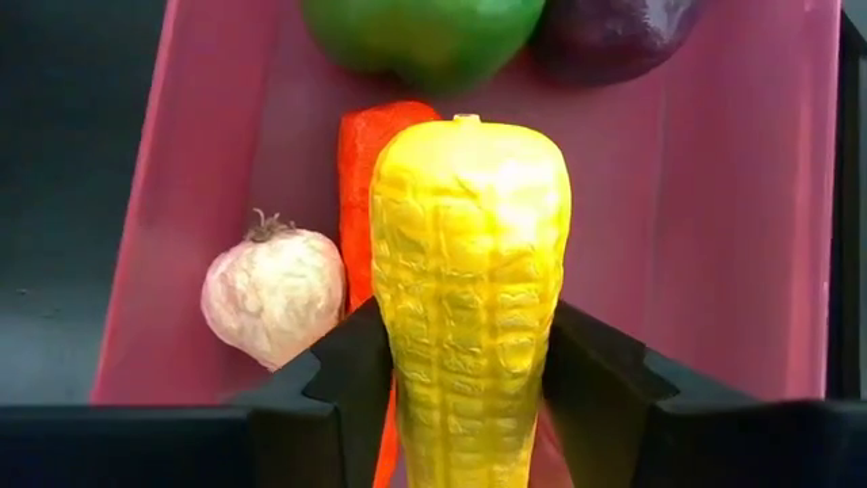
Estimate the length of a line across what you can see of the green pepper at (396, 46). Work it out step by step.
Real span: about 6.4 cm
Opposite edges: (320, 46), (520, 46)
Span in pixels = 520 - 320 = 200 px
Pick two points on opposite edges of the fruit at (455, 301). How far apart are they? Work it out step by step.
Real span: about 3.4 cm
Opposite edges: (378, 301), (556, 301)
Span in pixels = 556 - 378 = 178 px
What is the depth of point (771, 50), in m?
0.152
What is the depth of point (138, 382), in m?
0.108
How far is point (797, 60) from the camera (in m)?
0.143
